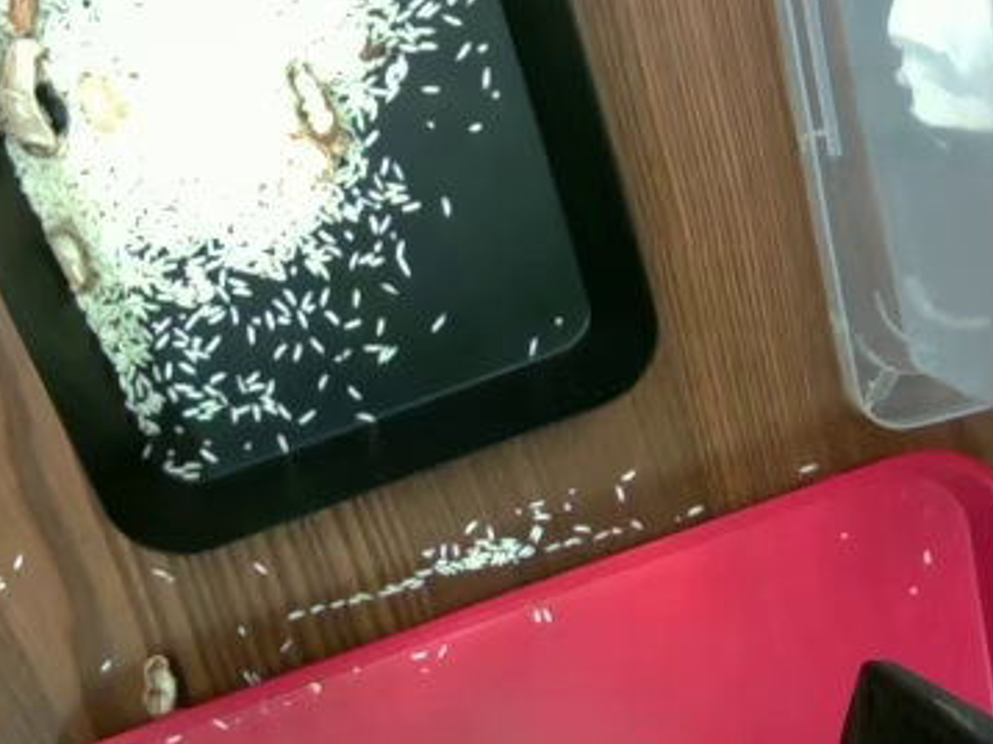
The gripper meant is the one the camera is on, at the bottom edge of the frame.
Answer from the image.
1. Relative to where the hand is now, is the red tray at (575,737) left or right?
right
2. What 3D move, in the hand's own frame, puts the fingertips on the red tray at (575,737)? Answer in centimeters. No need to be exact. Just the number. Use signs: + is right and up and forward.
(7, -22, 20)
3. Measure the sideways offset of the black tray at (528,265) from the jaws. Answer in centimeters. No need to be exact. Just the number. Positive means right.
4
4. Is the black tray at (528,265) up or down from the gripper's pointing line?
down
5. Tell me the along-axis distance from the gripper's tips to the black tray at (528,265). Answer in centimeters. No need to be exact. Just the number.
24
